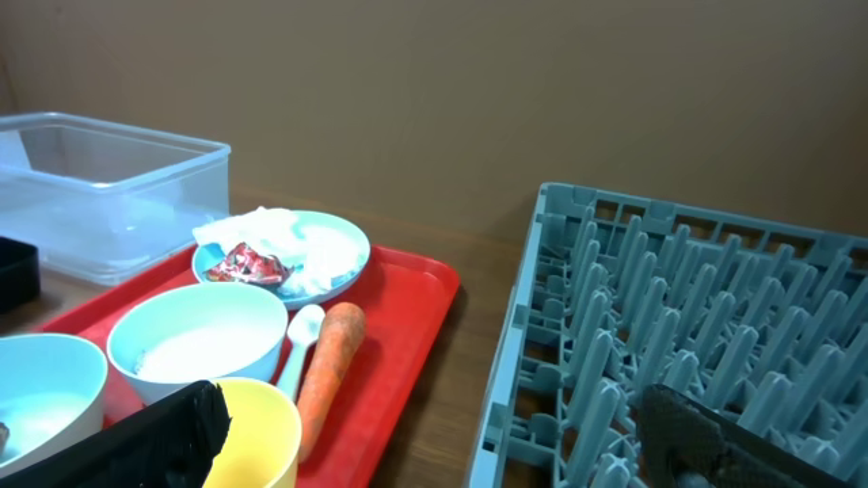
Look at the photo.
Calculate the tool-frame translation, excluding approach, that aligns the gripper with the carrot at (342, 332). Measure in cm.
left: 7.1, then down: 13.9
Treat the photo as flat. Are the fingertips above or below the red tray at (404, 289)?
Below.
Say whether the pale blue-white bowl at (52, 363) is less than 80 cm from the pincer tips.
Yes.
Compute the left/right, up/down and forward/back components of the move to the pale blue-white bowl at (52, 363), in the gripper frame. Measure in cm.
left: 25.7, then down: 12.6, then forward: 16.1
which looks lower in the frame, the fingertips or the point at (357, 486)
The point at (357, 486).
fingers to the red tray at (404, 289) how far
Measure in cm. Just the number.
39.0
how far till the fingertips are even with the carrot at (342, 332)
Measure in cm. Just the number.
21.7
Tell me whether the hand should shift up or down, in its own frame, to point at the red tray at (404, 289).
down
